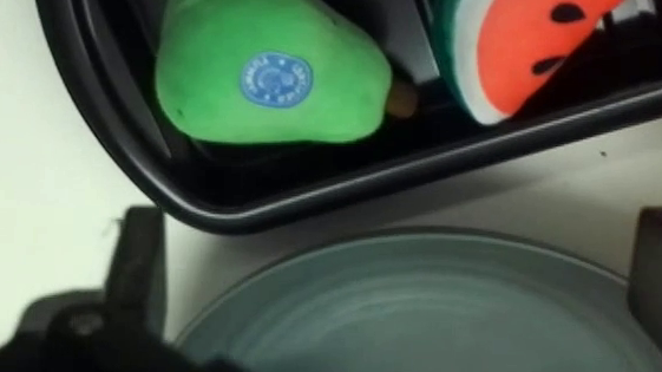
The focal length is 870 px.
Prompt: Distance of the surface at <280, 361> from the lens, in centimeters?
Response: 38.7 cm

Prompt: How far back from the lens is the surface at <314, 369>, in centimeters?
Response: 38.8 cm

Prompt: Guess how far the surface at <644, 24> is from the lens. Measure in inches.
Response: 12.4 in

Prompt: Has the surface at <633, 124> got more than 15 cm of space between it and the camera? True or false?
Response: true

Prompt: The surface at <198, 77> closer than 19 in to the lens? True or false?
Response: true

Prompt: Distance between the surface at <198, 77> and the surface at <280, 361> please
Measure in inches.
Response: 6.7 in

